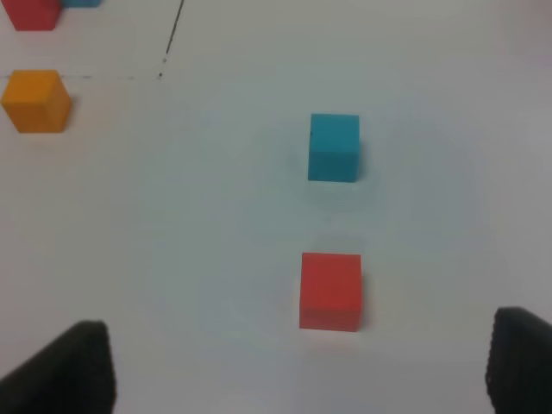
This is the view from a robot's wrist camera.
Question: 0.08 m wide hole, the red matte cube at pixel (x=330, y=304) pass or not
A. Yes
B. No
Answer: A.

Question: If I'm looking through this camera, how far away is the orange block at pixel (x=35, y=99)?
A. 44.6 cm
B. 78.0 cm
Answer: A.

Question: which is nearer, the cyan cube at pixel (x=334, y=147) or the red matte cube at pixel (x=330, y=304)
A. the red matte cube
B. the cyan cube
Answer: A.

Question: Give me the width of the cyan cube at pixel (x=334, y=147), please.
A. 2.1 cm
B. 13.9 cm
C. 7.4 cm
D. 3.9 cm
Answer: D.

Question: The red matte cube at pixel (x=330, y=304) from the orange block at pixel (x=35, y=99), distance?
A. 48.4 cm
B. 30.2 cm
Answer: B.

